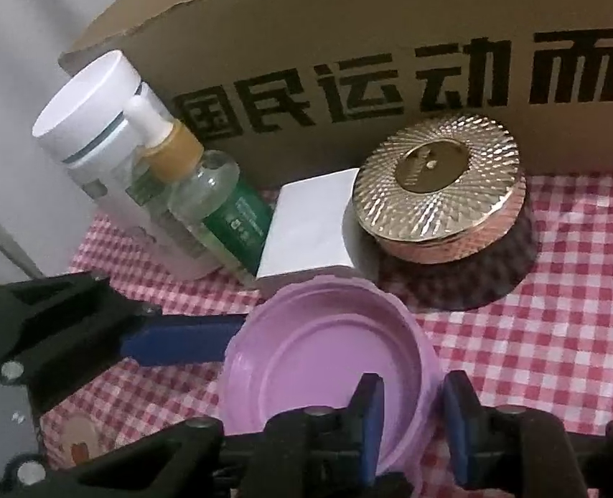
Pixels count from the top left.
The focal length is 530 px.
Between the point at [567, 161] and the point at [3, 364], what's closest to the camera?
the point at [3, 364]

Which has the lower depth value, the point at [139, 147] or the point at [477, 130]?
the point at [477, 130]

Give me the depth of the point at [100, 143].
0.207 meters

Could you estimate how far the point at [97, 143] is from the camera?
0.207 meters

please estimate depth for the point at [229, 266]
0.231 meters

